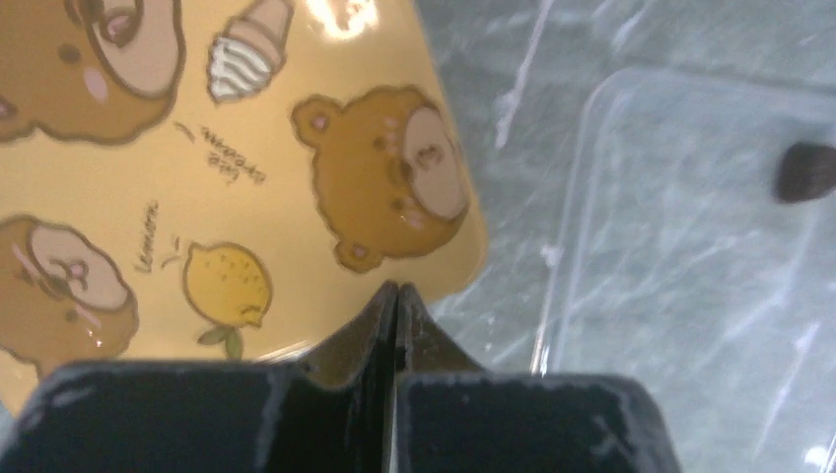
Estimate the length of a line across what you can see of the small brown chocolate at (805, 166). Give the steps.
Real size ≈ 3.0 cm
Edge pixels: (805, 143), (805, 200)
Apparent size = 200 - 143 = 57 px
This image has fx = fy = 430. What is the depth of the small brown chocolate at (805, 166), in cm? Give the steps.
Distance from the camera = focal length * real size / apparent size = 430 * 3.0 / 57 = 22.6 cm
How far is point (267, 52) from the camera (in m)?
0.134
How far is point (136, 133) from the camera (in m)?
0.136
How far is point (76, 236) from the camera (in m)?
0.140
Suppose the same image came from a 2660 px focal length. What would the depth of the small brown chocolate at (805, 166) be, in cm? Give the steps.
Distance from the camera = focal length * real size / apparent size = 2660 * 3.0 / 57 = 140.0 cm
